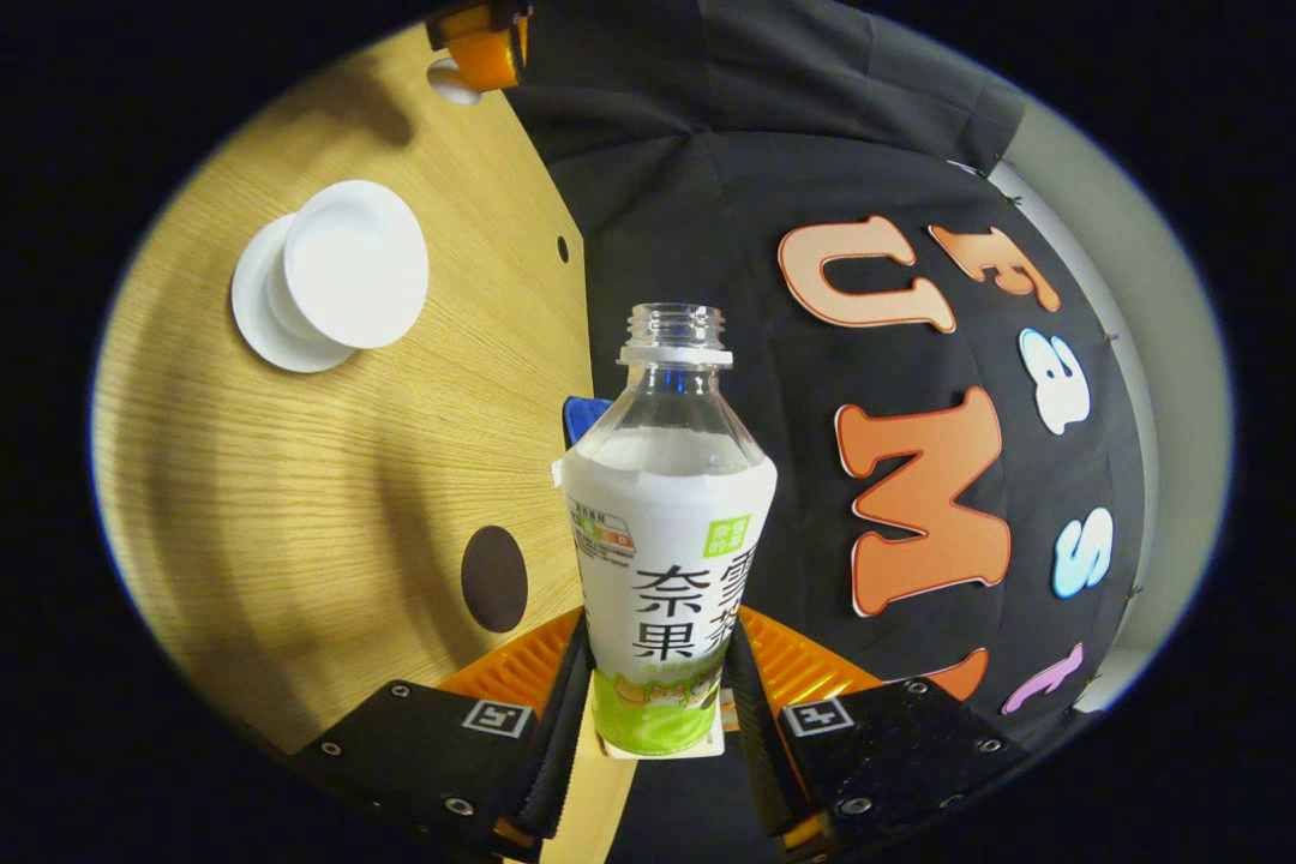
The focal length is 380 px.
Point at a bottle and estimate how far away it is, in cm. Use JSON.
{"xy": [665, 469], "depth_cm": 7.9}
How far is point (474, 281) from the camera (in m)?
0.31
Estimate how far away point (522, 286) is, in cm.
41.6
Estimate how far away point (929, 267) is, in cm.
52.0
